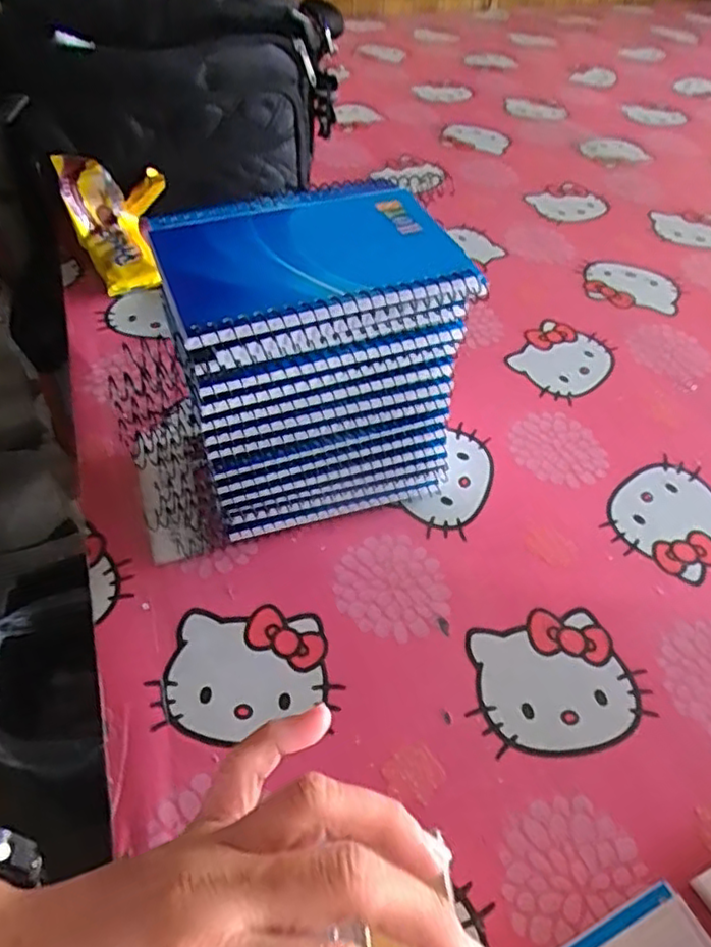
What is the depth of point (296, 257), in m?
0.297
